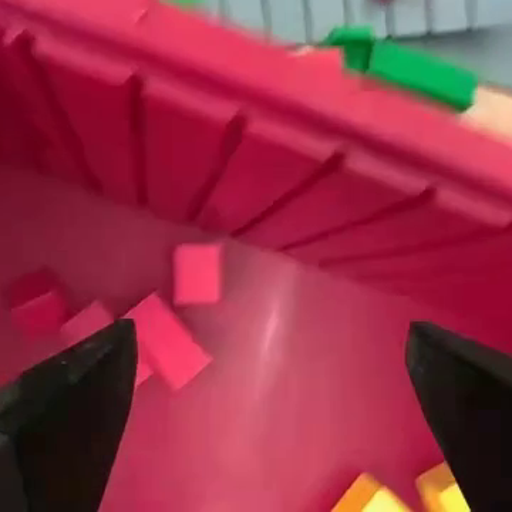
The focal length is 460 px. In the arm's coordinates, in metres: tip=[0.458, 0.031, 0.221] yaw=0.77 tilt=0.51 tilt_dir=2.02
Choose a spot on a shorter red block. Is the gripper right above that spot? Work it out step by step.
Shorter red block: pixel (172, 353)
Spot straight below the gripper: (192, 329)
Gap right in the picture ≈ -0.014 m
Gap up in the picture ≈ -0.016 m
Picture right, in the arm's axes = (cos(yaw), sin(yaw)) = (cos(0.77), sin(0.77)) = (0.718, 0.696)
Picture up, in the arm's axes = (-sin(yaw), cos(yaw)) = (-0.696, 0.718)
Move = gap right × picture right + gap up × picture up = -0.014 × (0.718, 0.696) + (-0.016) × (-0.696, 0.718) = (0.001, -0.021) m
Target = tip + move = (0.458, 0.031) + (0.001, -0.021) = (0.459, 0.010) m
Length of the move = √(0.001² + (-0.021)²) = 0.021 m
Lined up (within 0.02 m)? 0.021 ≥ 0.02, so no
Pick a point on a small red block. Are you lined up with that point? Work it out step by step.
Small red block: pixel (36, 303)
Spot straight below the gripper: (192, 329)
Gap right in the picture ≈ -0.100 m
Gap up in the picture ≈ 0.016 m
Picture right, in the arm's axes = (cos(yaw), sin(yaw)) = (cos(0.77), sin(0.77)) = (0.718, 0.696)
Picture up, in the arm's axes = (-sin(yaw), cos(yaw)) = (-0.696, 0.718)
Move = gap right × picture right + gap up × picture up = -0.100 × (0.718, 0.696) + 0.016 × (-0.696, 0.718) = (-0.083, -0.058) m
Target = tip + move = (0.458, 0.031) + (-0.083, -0.058) = (0.375, -0.027) m
Length of the move = √((-0.083)² + (-0.058)²) = 0.101 m
Lined up (within 0.02 m)? 0.101 ≥ 0.02, so no
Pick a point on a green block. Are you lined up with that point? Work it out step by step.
Green block: pixel (408, 68)
Spot straight below the gripper: (192, 329)
Gap right in the picture ≈ 0.159 m
Gap up in the picture ≈ 0.194 m
Picture right, in the arm's axes = (cos(yaw), sin(yaw)) = (cos(0.77), sin(0.77)) = (0.718, 0.696)
Picture up, in the arm's axes = (-sin(yaw), cos(yaw)) = (-0.696, 0.718)
Move = gap right × picture right + gap up × picture up = 0.159 × (0.718, 0.696) + 0.194 × (-0.696, 0.718) = (-0.021, 0.250) m
Target = tip + move = (0.458, 0.031) + (-0.021, 0.250) = (0.437, 0.281) m
Length of the move = √((-0.021)² + 0.250²) = 0.251 m
Lined up (within 0.02 m)? 0.251 ≥ 0.02, so no
